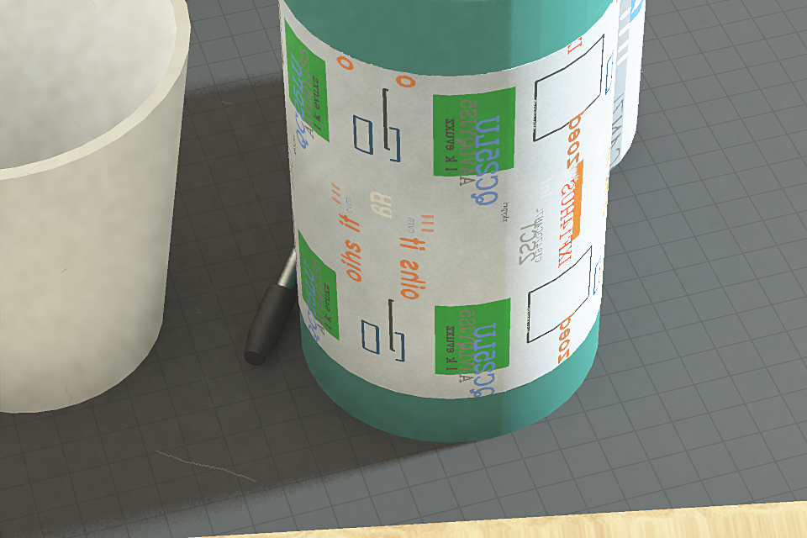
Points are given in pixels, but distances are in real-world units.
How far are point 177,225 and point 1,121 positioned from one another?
0.051 metres

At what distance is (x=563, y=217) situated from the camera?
0.512m

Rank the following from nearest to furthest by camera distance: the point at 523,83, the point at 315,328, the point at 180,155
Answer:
the point at 523,83 → the point at 315,328 → the point at 180,155

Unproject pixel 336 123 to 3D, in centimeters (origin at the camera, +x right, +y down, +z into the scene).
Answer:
(-1.3, -2.9, 49.2)

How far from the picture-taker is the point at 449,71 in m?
0.471

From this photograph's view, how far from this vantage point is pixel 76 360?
1.792ft

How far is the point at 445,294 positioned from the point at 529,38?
0.227ft

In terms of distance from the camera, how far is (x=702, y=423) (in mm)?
553

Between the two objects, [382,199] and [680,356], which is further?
[680,356]

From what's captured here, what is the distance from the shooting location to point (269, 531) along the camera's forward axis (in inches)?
21.02

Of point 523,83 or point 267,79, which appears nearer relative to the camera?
point 523,83

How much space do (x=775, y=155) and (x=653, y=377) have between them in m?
0.081

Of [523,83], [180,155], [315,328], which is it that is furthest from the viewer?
[180,155]

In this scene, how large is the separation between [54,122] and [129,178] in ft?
0.238

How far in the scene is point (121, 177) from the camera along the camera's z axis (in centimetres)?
50.7

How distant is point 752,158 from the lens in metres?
0.612

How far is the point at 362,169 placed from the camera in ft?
1.628

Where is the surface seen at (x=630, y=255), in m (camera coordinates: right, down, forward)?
(0.054, -0.003, 0.590)

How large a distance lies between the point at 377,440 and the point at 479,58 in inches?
4.54

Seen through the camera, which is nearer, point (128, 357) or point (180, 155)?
point (128, 357)

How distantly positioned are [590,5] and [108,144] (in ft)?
0.330

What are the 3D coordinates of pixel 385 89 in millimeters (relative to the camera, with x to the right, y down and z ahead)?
(-3, -35, 477)

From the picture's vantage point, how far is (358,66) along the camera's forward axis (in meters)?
0.476
